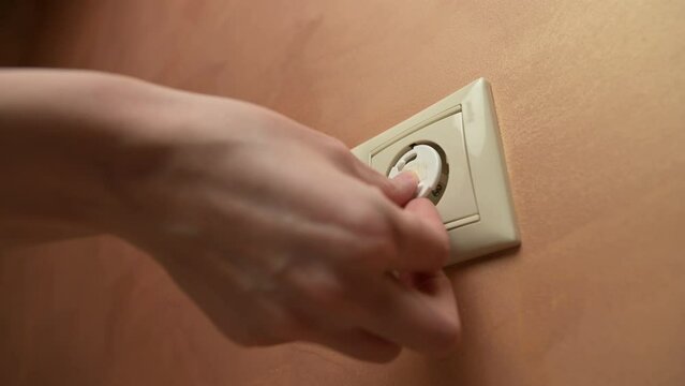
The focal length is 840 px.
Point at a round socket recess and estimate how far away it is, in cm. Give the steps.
Pixel: (421, 167)
Endpoints: (405, 152), (436, 186)
Size in pixels = sqrt((436 - 405)^2 + (186 - 152)^2) = 46 px
Physical size: about 2.4 cm
Distance from the camera = focal length * physical size / size in pixels = 840 * 2.4 / 46 = 43.8 cm
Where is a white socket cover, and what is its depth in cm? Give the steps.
Pixel: (463, 168)
Endpoints: (429, 106), (500, 248)
Size in pixels = sqrt((500 - 429)^2 + (248 - 106)^2) = 159 px
Physical size: about 8.0 cm
Distance from the camera = focal length * physical size / size in pixels = 840 * 8.0 / 159 = 42.3 cm
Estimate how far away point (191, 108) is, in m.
0.364
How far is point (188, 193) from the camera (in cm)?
35.5
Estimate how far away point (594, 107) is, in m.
0.396
